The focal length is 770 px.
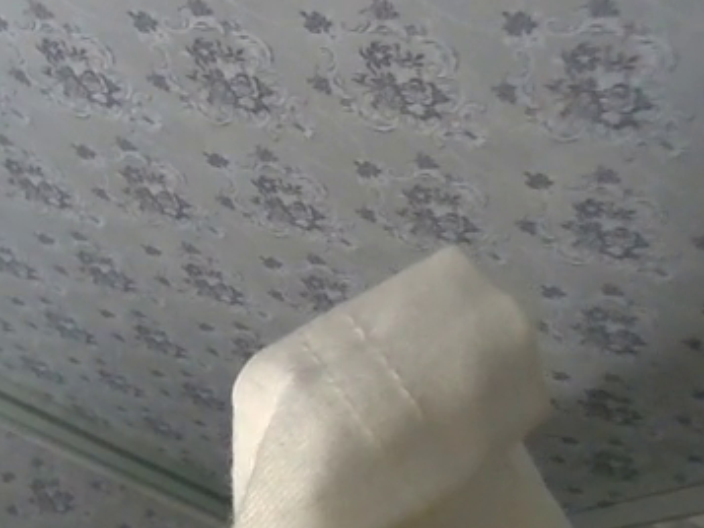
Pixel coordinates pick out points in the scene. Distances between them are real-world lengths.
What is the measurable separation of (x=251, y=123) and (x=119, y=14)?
0.080 m

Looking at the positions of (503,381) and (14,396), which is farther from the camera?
(14,396)

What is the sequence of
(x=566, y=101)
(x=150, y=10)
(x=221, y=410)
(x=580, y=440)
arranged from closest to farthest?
(x=566, y=101), (x=150, y=10), (x=580, y=440), (x=221, y=410)

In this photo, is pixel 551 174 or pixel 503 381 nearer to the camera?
pixel 503 381

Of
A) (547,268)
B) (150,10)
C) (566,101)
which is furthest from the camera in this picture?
(547,268)

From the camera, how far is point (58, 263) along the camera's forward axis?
1.851 feet

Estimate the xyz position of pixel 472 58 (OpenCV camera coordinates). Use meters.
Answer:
(0.051, -0.088, 0.335)

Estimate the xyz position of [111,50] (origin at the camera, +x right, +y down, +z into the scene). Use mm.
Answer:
(-120, -106, 388)

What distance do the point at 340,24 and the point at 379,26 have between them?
0.058 ft

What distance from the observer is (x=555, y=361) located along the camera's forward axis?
48.9 cm

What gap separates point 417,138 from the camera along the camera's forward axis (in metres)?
0.378

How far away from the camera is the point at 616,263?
40.6cm

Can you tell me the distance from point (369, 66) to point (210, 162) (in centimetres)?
12.3

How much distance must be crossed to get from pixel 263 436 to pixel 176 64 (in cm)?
32.8

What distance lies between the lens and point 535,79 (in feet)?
1.096

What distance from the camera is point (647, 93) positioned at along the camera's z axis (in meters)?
0.325

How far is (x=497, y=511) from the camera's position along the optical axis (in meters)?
0.102

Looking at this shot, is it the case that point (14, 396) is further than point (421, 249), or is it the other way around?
point (14, 396)

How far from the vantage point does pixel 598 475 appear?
58.9 cm

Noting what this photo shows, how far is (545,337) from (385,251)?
11.5cm

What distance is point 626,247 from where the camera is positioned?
39.6 cm

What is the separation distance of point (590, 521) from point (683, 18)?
1.449ft

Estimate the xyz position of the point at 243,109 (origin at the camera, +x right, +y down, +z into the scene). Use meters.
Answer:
(-0.055, -0.078, 0.395)
